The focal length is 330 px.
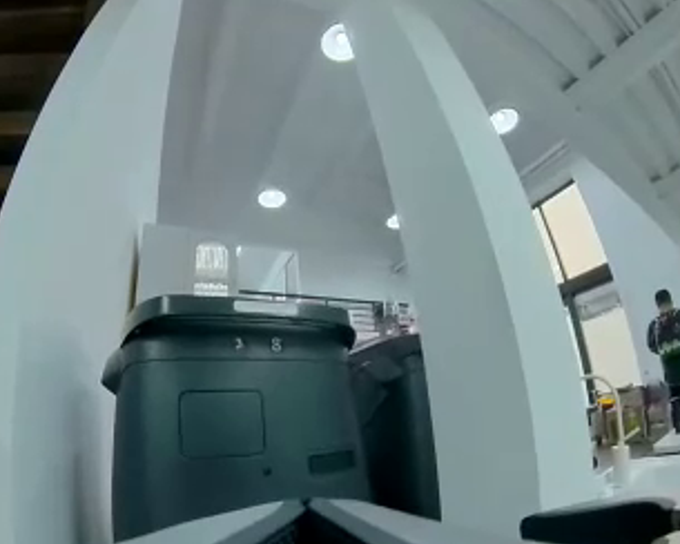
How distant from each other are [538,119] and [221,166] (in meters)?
4.787

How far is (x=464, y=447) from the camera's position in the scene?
0.577 meters

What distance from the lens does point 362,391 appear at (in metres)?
1.058

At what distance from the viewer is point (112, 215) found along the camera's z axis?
101.3cm

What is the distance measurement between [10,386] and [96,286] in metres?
0.580

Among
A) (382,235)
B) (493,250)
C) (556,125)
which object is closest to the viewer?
(493,250)

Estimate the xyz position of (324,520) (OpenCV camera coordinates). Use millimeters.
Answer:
(-3, 73, 83)

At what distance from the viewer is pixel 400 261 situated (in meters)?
7.827

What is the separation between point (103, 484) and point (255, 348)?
2.521 ft

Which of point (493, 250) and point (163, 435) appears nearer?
point (163, 435)

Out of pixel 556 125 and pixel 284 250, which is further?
pixel 284 250

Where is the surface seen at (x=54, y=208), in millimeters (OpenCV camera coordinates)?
(-520, -142, 508)

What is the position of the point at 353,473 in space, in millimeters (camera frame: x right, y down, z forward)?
(37, 416, 624)

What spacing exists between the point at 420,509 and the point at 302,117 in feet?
17.811

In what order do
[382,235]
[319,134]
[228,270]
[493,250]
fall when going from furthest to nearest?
[382,235] → [319,134] → [228,270] → [493,250]

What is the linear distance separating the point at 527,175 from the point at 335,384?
6.602m

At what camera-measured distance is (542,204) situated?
6.177 m

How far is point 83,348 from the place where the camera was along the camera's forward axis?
0.711 metres

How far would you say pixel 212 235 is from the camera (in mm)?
1857

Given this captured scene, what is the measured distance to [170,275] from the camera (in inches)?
62.95

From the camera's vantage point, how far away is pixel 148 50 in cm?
123.7

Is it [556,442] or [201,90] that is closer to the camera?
[556,442]

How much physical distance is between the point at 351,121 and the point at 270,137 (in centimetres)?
128.7
